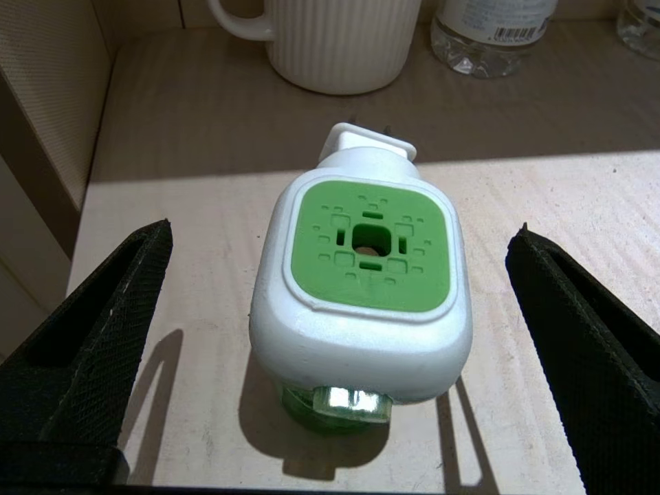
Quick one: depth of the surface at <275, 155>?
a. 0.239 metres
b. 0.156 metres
a
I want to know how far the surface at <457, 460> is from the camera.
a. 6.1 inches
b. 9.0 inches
a
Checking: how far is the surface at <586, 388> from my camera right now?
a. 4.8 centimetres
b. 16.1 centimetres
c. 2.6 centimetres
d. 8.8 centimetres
d
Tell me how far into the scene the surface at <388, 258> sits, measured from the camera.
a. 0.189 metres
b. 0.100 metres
b
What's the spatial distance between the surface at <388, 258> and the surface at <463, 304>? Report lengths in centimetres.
1.9 centimetres
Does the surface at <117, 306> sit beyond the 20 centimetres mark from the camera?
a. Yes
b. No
b
